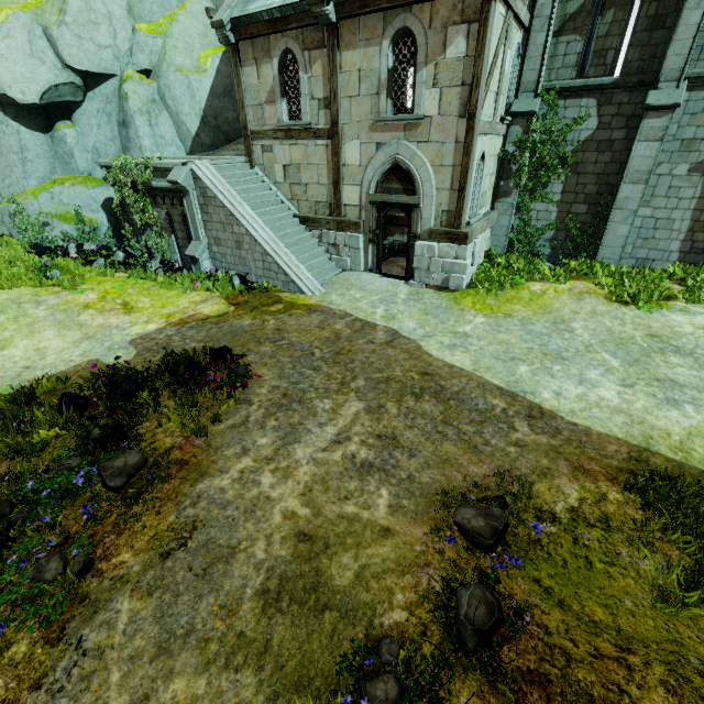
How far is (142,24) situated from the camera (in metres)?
15.0

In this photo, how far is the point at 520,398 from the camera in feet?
22.4

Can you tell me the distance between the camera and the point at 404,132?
403 inches

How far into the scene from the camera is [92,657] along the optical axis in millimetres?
3455

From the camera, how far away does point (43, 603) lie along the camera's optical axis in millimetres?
3781

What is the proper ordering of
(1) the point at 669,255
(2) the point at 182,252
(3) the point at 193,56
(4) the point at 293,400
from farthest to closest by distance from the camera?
(3) the point at 193,56 > (2) the point at 182,252 > (1) the point at 669,255 > (4) the point at 293,400

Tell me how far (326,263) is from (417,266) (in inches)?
136

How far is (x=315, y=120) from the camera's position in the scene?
11.5 m

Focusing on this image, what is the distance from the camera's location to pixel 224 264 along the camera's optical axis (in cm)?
1292

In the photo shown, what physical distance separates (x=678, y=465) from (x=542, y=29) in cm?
1294

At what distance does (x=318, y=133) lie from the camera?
38.0 feet

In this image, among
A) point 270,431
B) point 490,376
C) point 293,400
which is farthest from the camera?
point 490,376

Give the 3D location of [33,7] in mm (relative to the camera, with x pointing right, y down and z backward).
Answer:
(-11980, -12973, -13242)

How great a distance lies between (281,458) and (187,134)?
16717 millimetres

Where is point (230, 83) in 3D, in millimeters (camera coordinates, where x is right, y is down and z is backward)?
(-5757, -12738, -16672)

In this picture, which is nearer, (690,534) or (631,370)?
(690,534)

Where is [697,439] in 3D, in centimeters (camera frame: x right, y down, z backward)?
(567, 143, -577)

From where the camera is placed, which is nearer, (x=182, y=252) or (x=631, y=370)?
(x=631, y=370)

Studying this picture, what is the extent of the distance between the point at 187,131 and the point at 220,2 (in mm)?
6376

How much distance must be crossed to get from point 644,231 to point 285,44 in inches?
512

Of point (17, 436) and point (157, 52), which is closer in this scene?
point (17, 436)

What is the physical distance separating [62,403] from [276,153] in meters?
10.6

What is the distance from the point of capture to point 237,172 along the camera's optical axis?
12.8 meters
